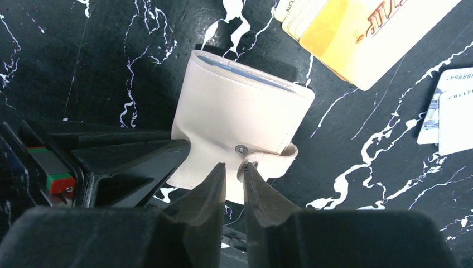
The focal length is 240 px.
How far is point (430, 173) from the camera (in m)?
0.190
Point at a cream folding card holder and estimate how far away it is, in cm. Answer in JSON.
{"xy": [240, 117], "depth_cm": 14.9}
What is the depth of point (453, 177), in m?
0.191
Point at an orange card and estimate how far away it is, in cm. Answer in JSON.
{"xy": [326, 30], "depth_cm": 12.8}
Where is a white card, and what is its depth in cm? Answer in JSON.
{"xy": [452, 111], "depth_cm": 15.3}
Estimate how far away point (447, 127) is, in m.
0.160
